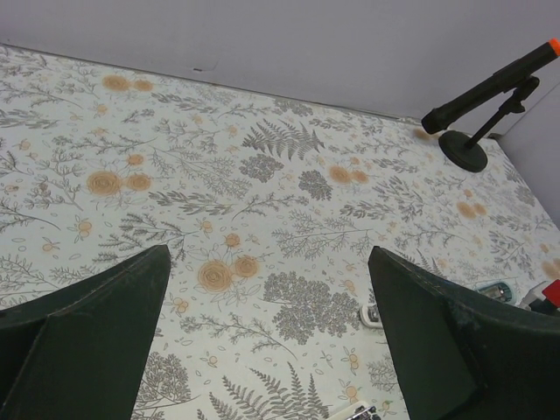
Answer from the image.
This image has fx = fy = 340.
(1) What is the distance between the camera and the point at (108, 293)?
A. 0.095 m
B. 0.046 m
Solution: A
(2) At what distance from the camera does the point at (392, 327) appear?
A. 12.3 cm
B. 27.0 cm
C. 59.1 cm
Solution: A
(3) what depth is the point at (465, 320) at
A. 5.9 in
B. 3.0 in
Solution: B
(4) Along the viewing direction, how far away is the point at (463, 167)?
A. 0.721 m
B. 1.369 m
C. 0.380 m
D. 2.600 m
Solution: A
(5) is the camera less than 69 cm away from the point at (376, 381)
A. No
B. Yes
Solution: B
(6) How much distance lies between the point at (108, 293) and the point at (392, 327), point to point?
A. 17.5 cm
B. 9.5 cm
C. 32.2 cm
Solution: B
